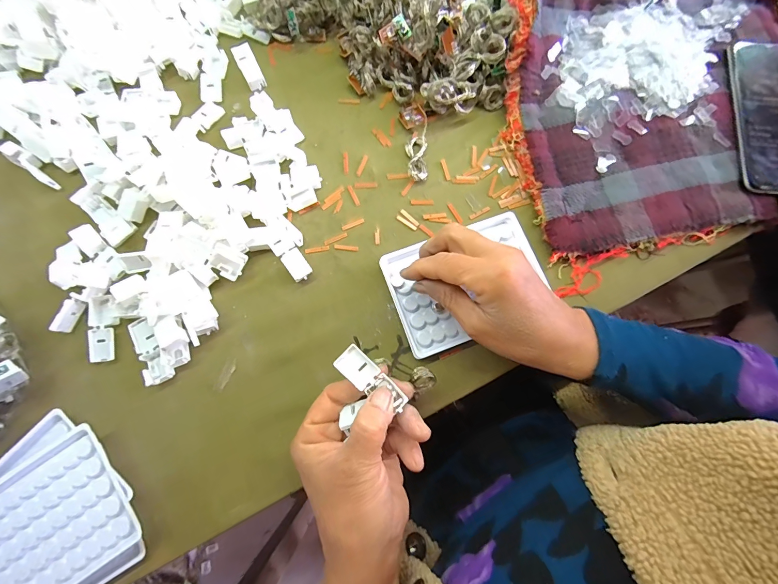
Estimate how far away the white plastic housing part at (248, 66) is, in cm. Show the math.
Edge pixels: (238, 44), (259, 91)
Physical span: about 5.3 cm
Span in pixels = sqrt((259 - 238)^2 + (91 - 44)^2) = 51 px
Focal length: about 350 px
Depth = focal length * physical span / span in pixels = 350 * 5.3 / 51 = 36.4 cm
